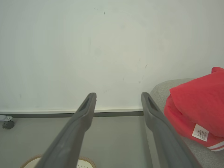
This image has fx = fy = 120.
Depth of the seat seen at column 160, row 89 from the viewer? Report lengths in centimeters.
42.3
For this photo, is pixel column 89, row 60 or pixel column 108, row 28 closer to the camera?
pixel column 108, row 28
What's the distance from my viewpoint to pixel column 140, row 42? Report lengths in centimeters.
52.2
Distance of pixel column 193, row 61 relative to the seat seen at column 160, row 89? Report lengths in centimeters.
26.4
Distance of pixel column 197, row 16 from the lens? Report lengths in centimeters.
43.9
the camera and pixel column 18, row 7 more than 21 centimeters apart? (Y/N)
Y
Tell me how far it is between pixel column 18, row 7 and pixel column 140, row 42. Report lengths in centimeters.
54.6
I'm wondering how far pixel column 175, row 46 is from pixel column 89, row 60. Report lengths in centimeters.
41.4
